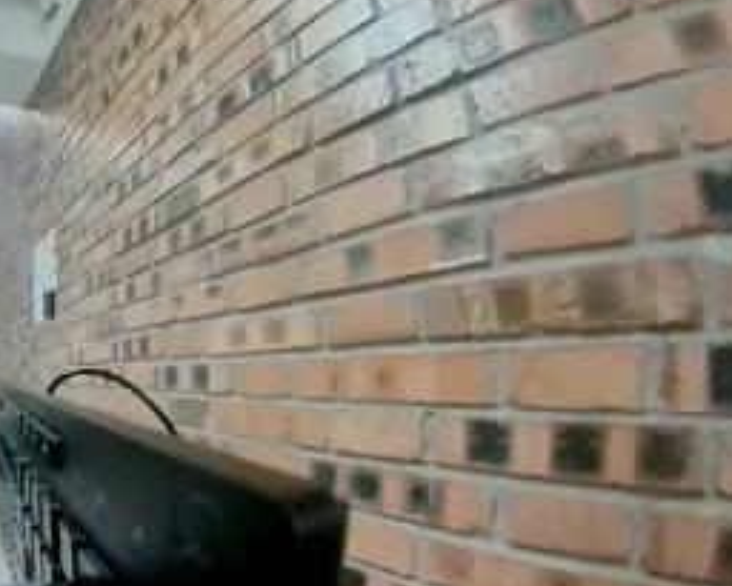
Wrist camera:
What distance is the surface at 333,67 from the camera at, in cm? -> 54.3cm
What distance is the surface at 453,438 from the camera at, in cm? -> 42.4cm
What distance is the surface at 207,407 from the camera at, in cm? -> 63.5cm
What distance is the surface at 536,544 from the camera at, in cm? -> 36.5cm
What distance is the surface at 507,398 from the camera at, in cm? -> 40.2cm
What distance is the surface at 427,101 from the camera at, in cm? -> 47.2cm
